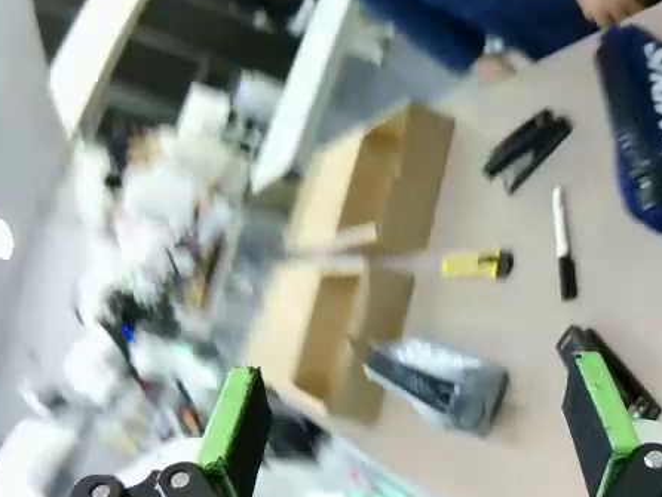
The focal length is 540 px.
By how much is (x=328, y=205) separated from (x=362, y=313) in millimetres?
307

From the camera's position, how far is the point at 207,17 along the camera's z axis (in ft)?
19.264

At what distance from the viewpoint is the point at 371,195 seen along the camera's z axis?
0.997 metres

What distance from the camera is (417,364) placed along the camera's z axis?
628 millimetres

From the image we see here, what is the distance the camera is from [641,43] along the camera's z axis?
0.429 m

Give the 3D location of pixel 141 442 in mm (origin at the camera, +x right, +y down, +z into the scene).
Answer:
(-1062, 1070, 2760)

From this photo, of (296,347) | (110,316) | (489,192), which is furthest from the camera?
(110,316)

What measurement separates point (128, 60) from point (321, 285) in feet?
18.591

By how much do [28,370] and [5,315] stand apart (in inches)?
28.49

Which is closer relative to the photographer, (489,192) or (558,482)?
(558,482)

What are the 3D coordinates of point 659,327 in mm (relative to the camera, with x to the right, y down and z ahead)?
(277, 69, 398)

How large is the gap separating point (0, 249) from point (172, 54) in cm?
300.7

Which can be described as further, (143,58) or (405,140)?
(143,58)

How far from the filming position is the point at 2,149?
3.371m

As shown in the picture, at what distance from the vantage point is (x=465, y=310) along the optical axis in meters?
0.677

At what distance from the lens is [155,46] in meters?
5.720

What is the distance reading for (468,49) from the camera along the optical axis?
81.8 centimetres

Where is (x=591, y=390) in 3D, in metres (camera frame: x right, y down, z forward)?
(0.059, 0.033, 0.112)

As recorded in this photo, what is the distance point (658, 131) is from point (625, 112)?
0.033 metres

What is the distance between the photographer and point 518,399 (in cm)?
53.3

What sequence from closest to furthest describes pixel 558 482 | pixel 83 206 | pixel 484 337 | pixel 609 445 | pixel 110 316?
1. pixel 609 445
2. pixel 558 482
3. pixel 484 337
4. pixel 110 316
5. pixel 83 206

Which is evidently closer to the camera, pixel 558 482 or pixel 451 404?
pixel 558 482

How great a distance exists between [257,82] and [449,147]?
4.690 m
